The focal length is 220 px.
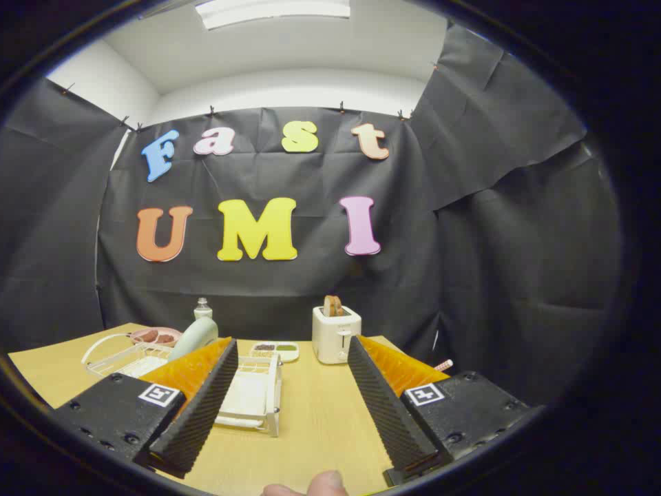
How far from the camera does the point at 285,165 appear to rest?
3.156 feet

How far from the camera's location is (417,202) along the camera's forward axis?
40.56 inches

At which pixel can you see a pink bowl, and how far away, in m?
[157, 335], 0.569 m

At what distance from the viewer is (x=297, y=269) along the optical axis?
0.905 metres

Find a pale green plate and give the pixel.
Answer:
(195, 335)

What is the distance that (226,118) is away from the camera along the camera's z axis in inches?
37.01

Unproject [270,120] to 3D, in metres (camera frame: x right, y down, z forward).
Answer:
(-0.295, -0.804, 0.990)

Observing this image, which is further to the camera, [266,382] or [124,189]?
[124,189]

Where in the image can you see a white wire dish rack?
(254,398)

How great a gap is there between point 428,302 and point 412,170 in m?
0.764

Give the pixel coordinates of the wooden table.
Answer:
(317, 426)

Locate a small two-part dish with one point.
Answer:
[281,348]

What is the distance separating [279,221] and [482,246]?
0.854 metres

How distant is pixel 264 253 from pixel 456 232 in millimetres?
855

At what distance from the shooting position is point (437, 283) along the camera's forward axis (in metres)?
0.984

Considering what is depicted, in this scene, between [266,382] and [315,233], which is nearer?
[266,382]

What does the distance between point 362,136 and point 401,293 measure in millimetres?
948

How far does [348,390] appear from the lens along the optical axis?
40.0cm

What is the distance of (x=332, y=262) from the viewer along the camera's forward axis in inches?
36.79

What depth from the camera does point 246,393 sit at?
347 mm

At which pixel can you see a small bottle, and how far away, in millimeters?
(202, 308), 593 millimeters

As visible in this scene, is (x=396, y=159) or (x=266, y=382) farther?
(x=396, y=159)

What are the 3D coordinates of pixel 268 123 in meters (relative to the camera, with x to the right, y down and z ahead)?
(-0.300, -0.777, 0.985)
